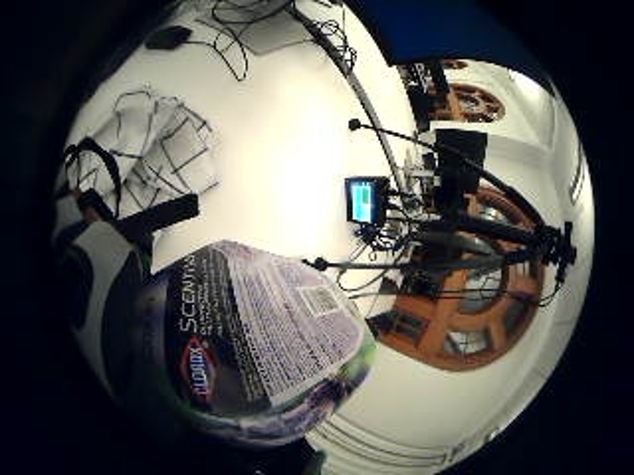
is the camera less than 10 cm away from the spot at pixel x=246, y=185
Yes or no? No
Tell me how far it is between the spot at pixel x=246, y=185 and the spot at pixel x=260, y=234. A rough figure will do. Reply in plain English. The vector from the spot at pixel x=246, y=185 to the spot at pixel x=260, y=234 has a length of 9 cm.
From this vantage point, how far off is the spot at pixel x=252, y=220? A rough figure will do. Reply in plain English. The z-distance from the camera to the spot at pixel x=252, y=220 is 25 cm.
